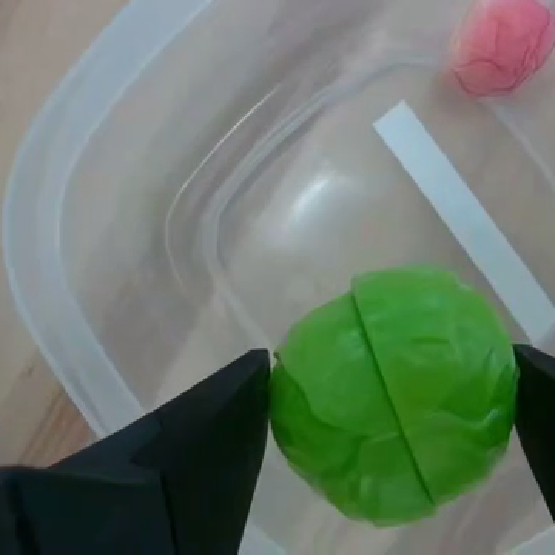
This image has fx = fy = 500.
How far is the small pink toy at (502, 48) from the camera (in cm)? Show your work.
Actual span: about 2.8 cm
Edge pixels: (454, 48), (554, 48)
Span in pixels = 554 - 454 = 100 px
Depth = focal length * actual span / span in pixels = 500 * 2.8 / 100 = 14.0 cm
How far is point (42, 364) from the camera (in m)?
0.17
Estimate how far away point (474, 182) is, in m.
0.16
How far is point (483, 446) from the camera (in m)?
0.09
